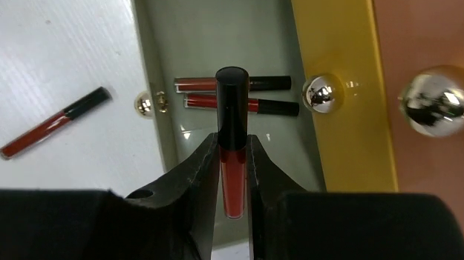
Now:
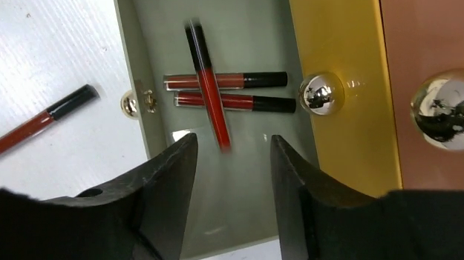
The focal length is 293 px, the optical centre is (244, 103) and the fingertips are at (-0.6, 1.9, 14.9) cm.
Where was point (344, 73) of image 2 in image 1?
[343, 75]
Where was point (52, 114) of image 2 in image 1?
[68, 115]
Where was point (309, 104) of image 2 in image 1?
[311, 102]
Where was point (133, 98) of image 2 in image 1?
[146, 99]
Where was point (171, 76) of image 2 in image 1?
[181, 79]
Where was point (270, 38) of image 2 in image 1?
[275, 44]
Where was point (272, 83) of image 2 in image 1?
[277, 86]
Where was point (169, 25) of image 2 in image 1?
[179, 31]
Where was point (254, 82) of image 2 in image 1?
[259, 86]
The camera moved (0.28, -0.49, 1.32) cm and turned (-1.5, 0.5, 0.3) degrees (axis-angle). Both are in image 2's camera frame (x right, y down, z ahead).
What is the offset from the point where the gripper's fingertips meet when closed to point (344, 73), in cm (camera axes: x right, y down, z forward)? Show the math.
Same point in image 1: (343, 75)
Lens distortion: small
Corrected for the turn = (343, 75) rotated by (1.5, -0.5, -0.3) degrees = (340, 67)
Parallax in y = 67 - 73 = -6 px, too small to triangulate
Depth ~ 13.7 cm
Right of the camera = (x - centre x) * depth / focal length = (344 - 244) * 13.7 / 293 = 4.7 cm
Down from the camera = (y - centre y) * depth / focal length = (73 - 103) * 13.7 / 293 = -1.4 cm
From the fingertips = (right, down, depth) - fingertips = (4.7, -1.4, 13.7) - (-0.6, 1.9, 14.9) = (5.3, -3.3, -1.2) cm
Would the fingertips close on that exact spot? no
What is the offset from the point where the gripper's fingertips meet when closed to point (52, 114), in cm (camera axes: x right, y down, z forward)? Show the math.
Same point in image 1: (68, 115)
Lens distortion: small
Corrected for the turn = (68, 115) rotated by (1.5, -0.5, -0.3) degrees = (65, 108)
Parallax in x = 65 - 52 = 13 px
Pixels from centre = 65 - 244 = -179 px
Depth = (focal length * move right - pixels from centre * move ahead) / parallax = (293 * 0.28 - (-179) * 1.32) / 13 = (82.04 - (-236.28)) / 13 = 318.32 / 13 = 24.5 cm
Right of the camera = (x - centre x) * depth / focal length = (52 - 244) * 24.5 / 293 = -16.1 cm
Down from the camera = (y - centre y) * depth / focal length = (114 - 103) * 24.5 / 293 = 0.9 cm
From the fingertips = (right, down, depth) - fingertips = (-16.1, 0.9, 24.5) - (-0.6, 1.9, 14.9) = (-15.5, -1.0, 9.6) cm
Would the fingertips close on that exact spot? no
